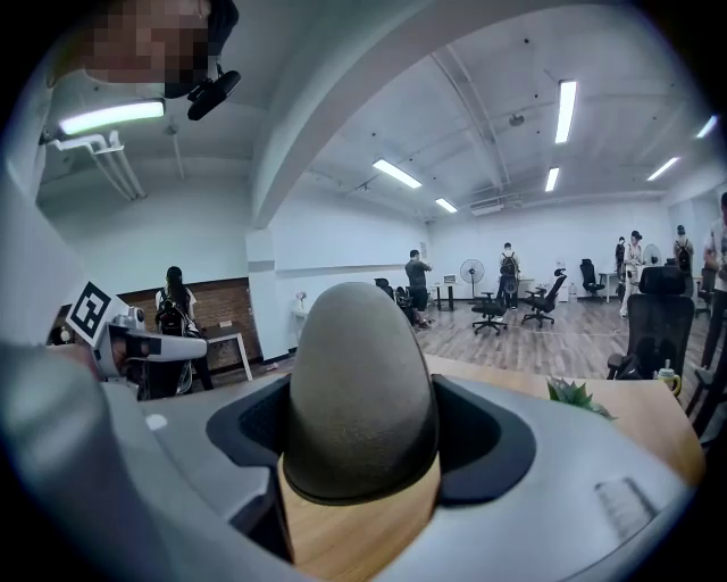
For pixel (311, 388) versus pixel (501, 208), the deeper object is pixel (501, 208).
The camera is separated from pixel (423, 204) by 4.62 m.
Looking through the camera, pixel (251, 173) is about 1.97 m away.
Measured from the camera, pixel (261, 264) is 2.25 m away.
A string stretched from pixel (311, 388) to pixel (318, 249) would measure 3.20 m.
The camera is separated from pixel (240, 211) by 2.15 m.
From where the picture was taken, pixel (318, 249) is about 3.06 m away.
